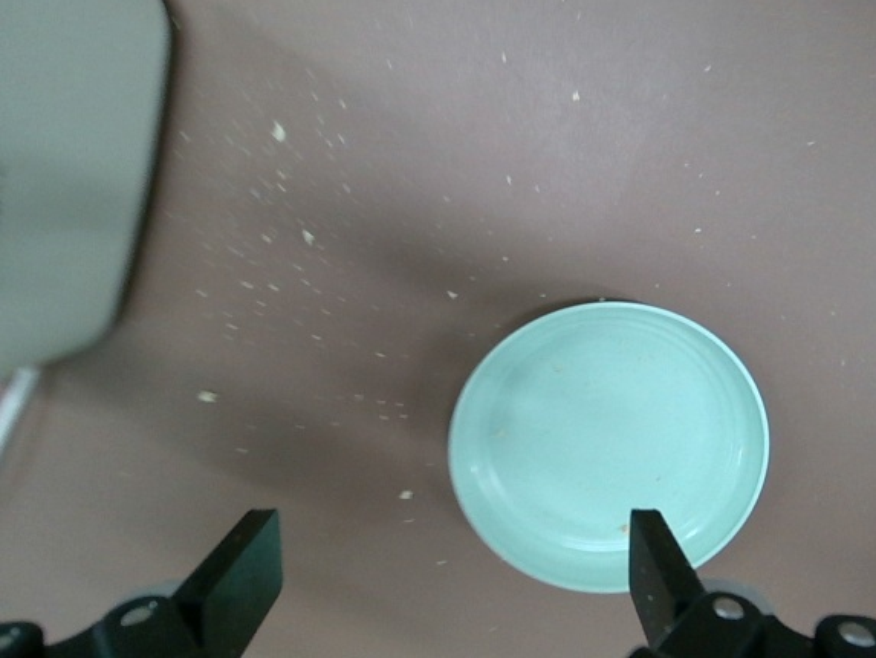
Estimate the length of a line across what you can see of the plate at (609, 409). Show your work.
True size ≈ 20.1 cm
Edge pixels: (457, 497), (757, 393)
Size in pixels = √((757 − 457)² + (497 − 393)²) = 318 px
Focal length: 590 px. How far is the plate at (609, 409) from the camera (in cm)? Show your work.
Depth = focal length × true size ÷ size in pixels = 590 × 20.1 ÷ 318 = 37.3 cm
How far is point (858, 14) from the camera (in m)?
0.324
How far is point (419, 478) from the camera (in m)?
0.405
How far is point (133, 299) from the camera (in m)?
0.388
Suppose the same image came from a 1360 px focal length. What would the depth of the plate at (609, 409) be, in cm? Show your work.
Depth = focal length × true size ÷ size in pixels = 1360 × 20.1 ÷ 318 = 86.0 cm
